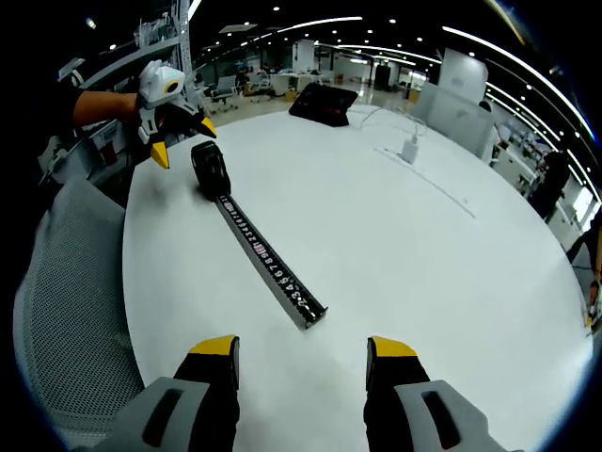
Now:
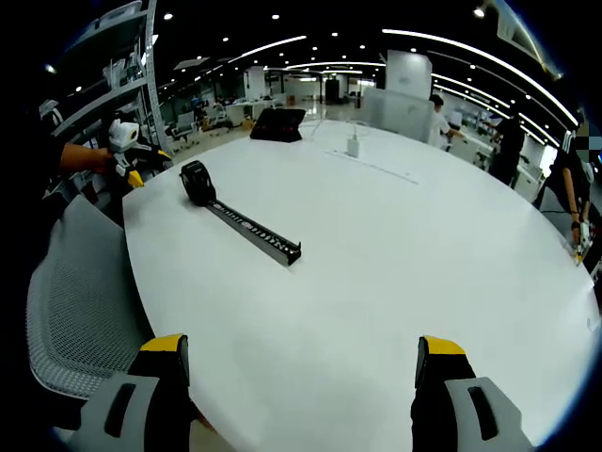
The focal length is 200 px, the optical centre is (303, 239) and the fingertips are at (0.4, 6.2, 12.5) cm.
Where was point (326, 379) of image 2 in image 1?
out of view
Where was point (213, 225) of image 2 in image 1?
[218, 229]
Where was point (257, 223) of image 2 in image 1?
[272, 248]
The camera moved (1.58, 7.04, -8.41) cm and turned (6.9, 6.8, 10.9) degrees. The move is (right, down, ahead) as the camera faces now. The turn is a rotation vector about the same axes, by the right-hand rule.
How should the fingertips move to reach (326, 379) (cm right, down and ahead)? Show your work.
In image 1: out of view, so can't triangulate
Estimated depth ~ 15.2 cm
Right of the camera ~ 2.2 cm
Down from the camera ~ 13.0 cm
From the fingertips = (right, down, depth) - fingertips = (2.2, 13.0, 15.2) - (0.4, 6.2, 12.5) = (1.8, 6.8, 2.7) cm
Between the fingers? no
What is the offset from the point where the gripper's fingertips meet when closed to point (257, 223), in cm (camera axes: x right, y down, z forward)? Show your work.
In image 1: (272, 248)
Lens distortion: small
Corrected for the turn = (272, 248) rotated by (-6.9, -6.8, -10.9) degrees = (251, 281)
Disparity in y = 281 - 223 = 58 px
Pixels from centre = 281 - 239 = 42 px
Depth = (focal length * move down - pixels from centre * move ahead) / disparity = (200 * 7.04 - 42 * (-8.41)) / 58 = (1408 - (-353.22)) / 58 = 1761.22 / 58 = 30.4 cm
Right of the camera ~ -7.1 cm
Down from the camera ~ -2.5 cm
From the fingertips = (right, down, depth) - fingertips = (-7.1, -2.5, 30.4) - (0.4, 6.2, 12.5) = (-7.5, -8.7, 17.9) cm
Between the fingers? no
